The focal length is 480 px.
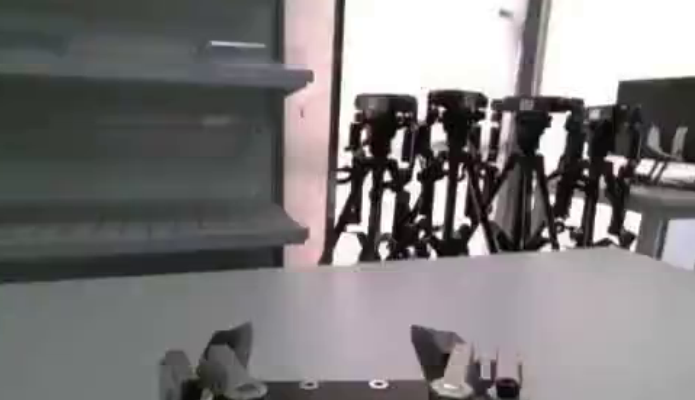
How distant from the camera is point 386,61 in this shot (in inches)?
67.99

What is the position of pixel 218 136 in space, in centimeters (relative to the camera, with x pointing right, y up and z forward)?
(-37.0, 17.9, 134.7)

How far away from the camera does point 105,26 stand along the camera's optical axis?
4.026 ft

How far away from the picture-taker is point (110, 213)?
1.148 meters

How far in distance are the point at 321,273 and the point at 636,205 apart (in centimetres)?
133.5

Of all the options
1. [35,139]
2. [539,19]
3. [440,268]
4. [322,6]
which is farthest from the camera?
[539,19]

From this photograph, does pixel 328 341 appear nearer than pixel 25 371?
No

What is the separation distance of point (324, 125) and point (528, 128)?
2.071 feet

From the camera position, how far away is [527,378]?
0.414 meters

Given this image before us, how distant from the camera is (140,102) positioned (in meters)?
1.253

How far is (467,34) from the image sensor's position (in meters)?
1.865

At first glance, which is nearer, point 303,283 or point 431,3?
point 303,283

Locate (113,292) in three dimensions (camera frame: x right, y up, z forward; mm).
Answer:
(-274, -108, 534)

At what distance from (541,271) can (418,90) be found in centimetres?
120.2

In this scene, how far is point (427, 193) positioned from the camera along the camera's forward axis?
4.504 feet

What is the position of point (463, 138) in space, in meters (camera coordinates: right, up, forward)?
(0.337, 0.180, 1.454)

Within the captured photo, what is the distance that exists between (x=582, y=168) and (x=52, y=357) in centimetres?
154.6

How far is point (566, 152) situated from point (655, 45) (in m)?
1.174

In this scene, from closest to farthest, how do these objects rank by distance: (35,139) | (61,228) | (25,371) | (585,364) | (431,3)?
(25,371) < (585,364) < (61,228) < (35,139) < (431,3)

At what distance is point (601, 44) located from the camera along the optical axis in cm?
212.6

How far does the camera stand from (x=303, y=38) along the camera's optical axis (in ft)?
4.937

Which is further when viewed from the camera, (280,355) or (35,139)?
(35,139)

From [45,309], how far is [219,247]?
569 mm
